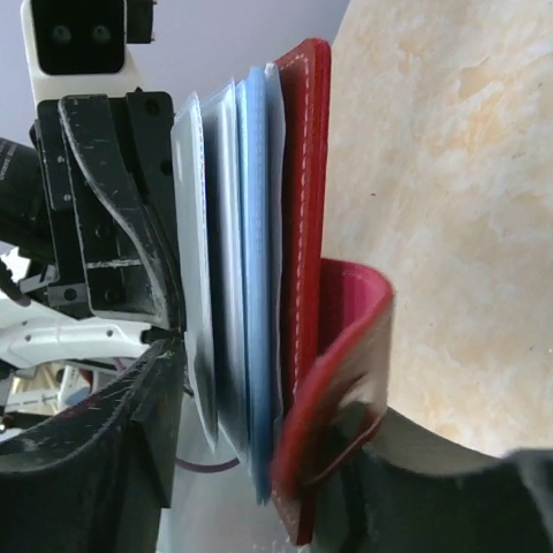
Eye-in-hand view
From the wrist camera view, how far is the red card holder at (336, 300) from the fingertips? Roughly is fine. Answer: 6 cm
